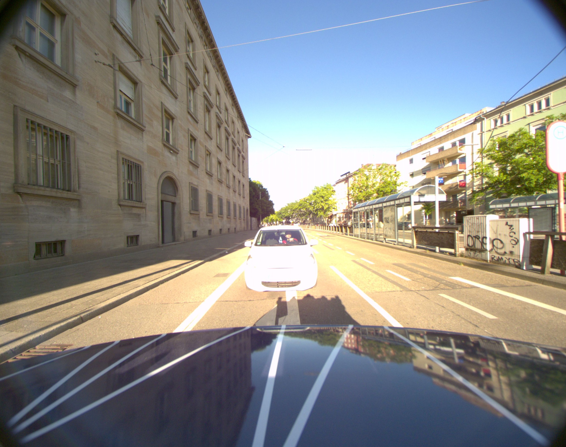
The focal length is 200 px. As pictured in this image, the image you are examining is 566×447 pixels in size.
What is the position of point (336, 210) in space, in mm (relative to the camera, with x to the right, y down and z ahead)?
(17311, -5112, 65373)

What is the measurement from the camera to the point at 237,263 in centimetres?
872

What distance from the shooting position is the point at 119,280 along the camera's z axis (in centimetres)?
580

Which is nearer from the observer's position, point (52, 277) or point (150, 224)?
point (52, 277)

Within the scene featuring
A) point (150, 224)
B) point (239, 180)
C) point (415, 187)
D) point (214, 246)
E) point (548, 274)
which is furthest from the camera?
point (415, 187)

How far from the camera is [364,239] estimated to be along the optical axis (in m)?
16.8

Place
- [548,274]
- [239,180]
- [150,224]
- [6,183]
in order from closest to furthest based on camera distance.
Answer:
[548,274]
[6,183]
[150,224]
[239,180]

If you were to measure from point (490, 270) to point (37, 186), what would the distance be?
45.5ft

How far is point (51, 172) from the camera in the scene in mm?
6300

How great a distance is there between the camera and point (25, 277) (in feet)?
18.6

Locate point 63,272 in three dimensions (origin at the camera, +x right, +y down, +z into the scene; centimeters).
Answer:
(-705, 151, 635)

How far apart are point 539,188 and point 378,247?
25.5m

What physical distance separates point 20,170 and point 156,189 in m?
5.94

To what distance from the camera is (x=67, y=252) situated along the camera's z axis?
680 centimetres

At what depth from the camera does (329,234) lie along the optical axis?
24905mm

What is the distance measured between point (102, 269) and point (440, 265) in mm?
11886

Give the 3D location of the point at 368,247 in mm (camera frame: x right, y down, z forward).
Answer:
(5211, 1328, 12258)

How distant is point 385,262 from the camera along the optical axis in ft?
25.8

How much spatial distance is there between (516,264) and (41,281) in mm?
12971

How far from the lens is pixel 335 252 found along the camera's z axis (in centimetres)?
1074

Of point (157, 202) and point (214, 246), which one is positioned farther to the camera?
point (214, 246)

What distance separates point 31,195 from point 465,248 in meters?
13.7

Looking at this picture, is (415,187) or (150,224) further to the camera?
(415,187)
